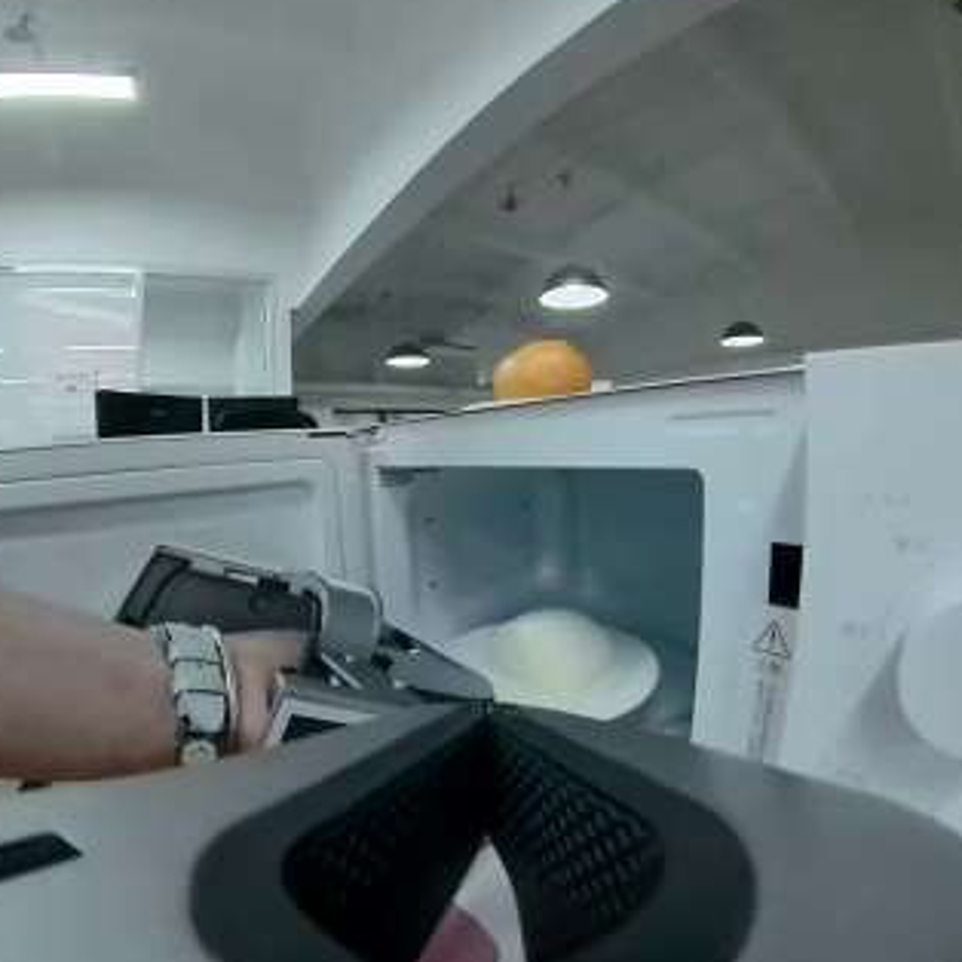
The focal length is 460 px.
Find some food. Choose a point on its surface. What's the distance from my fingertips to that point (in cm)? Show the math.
Where the fingertips would meet: at (466, 705), depth ≈ 10.7 cm
Food: at (537, 372), depth ≈ 39.7 cm
Forward = object depth - fingertip depth = 39.7 - 10.7 = 29.0 cm
Right of the fingertips ≈ 4.4 cm
Down from the fingertips ≈ -15.4 cm
Total distance = sqrt(forward^2 + right^2 + down^2) = sqrt(29.0^2 + 4.4^2 + (-15.4)^2) = 33.1 cm
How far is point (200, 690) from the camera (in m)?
0.13
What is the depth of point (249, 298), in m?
3.09
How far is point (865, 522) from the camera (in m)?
0.10
